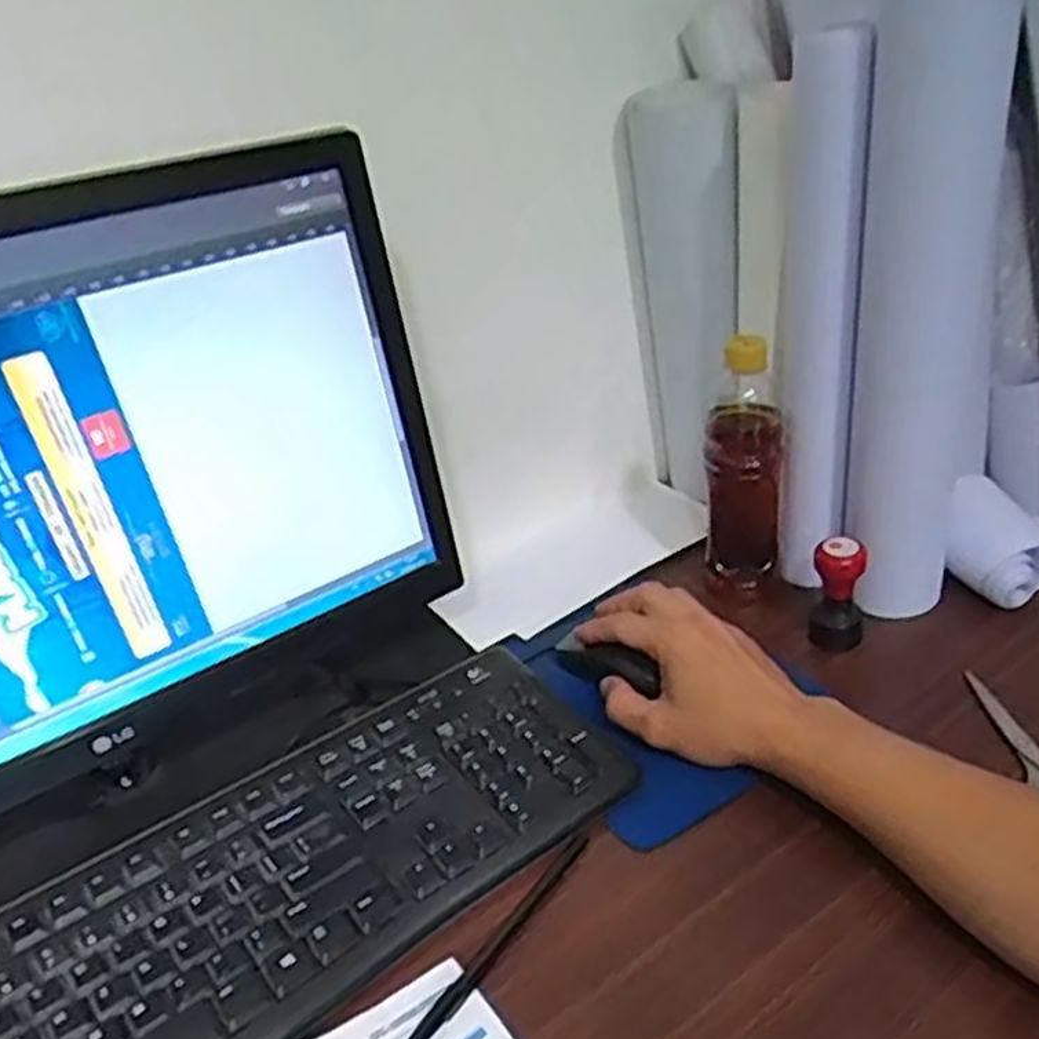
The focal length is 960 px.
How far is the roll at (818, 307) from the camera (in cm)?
63.8
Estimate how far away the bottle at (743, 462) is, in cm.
69.3
